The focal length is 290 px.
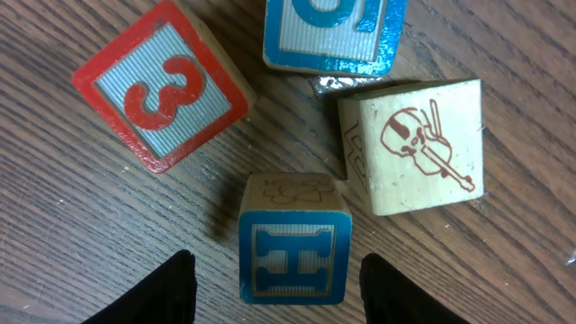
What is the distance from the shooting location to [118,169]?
4.01 inches

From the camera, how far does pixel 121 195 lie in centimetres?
10.5

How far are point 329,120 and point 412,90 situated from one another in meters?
0.034

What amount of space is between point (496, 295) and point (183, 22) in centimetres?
15.5

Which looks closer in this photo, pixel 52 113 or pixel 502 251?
pixel 52 113

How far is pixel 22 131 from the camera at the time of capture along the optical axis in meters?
0.097

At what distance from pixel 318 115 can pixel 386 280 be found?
0.054 m

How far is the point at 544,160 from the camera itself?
0.108m

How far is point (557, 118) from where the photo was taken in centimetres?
10.3

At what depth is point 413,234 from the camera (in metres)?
0.114

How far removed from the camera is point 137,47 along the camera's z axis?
0.209 feet

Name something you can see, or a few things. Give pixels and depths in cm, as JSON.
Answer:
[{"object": "blue cube", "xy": [333, 32], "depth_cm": 6.4}, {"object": "cream violin cube", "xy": [418, 143], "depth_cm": 7.2}]

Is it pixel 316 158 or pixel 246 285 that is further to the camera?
pixel 316 158

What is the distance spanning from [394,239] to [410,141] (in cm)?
5.7

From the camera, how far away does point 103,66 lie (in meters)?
0.064

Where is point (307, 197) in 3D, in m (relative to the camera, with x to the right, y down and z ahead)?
(0.006, 0.011, 0.084)

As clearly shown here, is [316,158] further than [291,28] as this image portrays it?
Yes

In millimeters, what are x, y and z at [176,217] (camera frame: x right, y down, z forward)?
(-40, 21, 108)
